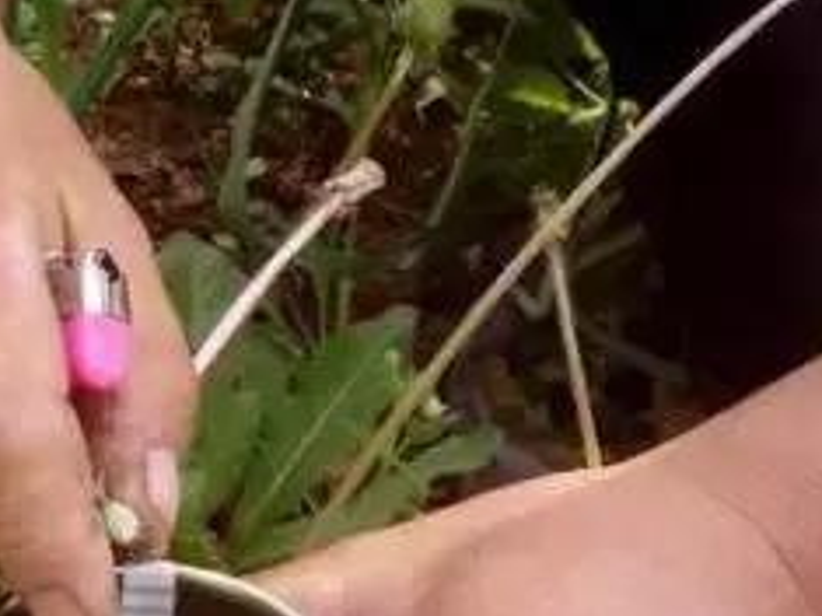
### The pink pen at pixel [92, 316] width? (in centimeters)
1.2 centimeters

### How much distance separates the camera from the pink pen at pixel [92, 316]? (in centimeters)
72.6 centimeters

